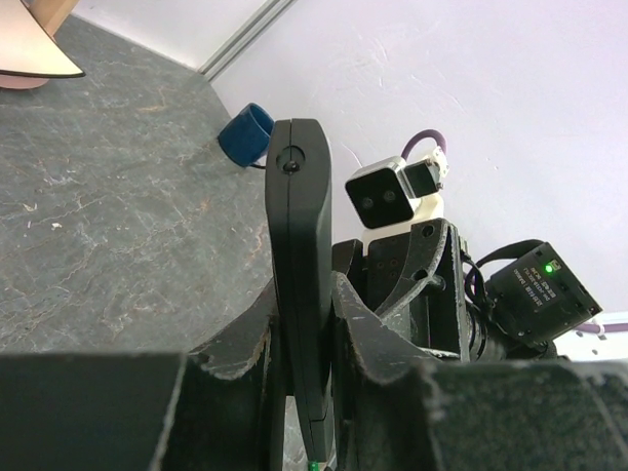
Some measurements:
Question: Tell me the distance from the viewpoint to point (39,20). Give it in inches. Number only.
Answer: 16.9

Question: If I'm looking through this camera, how far away is point (246,268) (inches)? Number only.
Answer: 22.5

Question: i need the depth for point (510,334)
Give it in inches. Number only.
Answer: 10.6

Question: Point (252,141) to point (464,144), how far (inches)? Number only.
Answer: 15.2

Question: Distance, point (16,238) to point (510,334) (inches)? Number only.
Answer: 15.1

Question: How much distance separates the camera from point (464,144) (inches)? Number only.
Answer: 28.9

